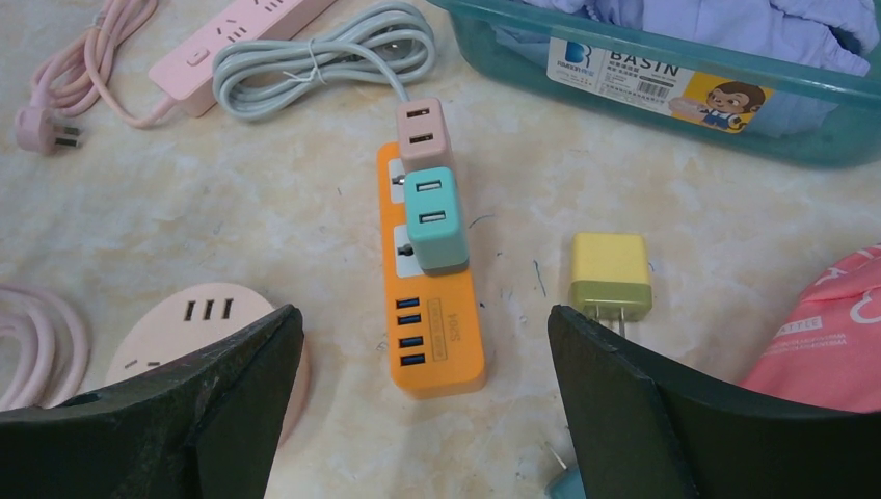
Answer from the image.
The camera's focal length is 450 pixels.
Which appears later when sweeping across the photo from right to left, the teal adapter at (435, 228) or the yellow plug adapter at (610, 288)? the teal adapter
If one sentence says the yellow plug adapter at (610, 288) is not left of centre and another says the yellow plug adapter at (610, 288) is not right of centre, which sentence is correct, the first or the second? the first
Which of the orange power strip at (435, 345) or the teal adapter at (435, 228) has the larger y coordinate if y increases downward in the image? the orange power strip
